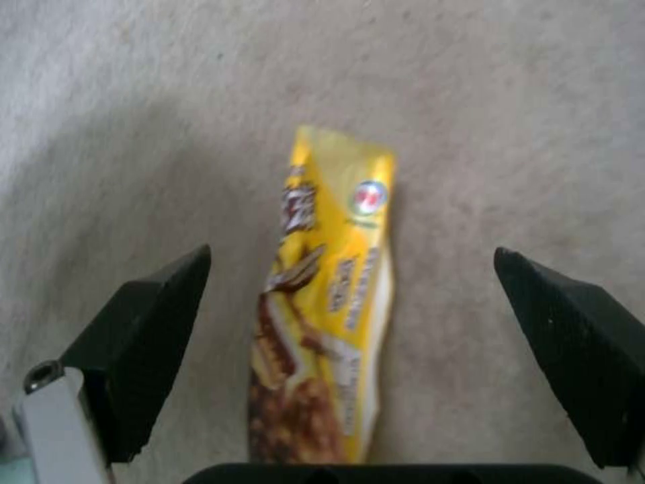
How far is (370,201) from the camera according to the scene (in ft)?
0.654

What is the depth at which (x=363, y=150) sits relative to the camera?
21.0cm

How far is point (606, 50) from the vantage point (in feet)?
0.709

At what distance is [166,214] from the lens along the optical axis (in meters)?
0.248

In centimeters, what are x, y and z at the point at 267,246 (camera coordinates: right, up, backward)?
(-3.7, -0.4, -22.0)

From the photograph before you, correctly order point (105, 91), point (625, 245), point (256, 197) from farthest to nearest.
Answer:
point (105, 91)
point (256, 197)
point (625, 245)

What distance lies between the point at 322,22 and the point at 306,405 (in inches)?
9.35

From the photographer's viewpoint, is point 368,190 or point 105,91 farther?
point 105,91

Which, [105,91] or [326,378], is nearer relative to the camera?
[326,378]

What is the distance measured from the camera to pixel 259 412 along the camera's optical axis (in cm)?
17.7

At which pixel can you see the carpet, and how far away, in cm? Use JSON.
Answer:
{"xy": [134, 101], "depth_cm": 30.4}

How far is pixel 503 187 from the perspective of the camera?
19.7cm

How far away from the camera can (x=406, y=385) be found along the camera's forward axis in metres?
0.170

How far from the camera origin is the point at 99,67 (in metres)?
0.336

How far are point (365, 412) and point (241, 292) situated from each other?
0.098 meters

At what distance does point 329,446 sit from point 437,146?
0.500ft

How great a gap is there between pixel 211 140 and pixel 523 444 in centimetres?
25.2

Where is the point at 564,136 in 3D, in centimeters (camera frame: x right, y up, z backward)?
(14.7, 4.7, -20.1)
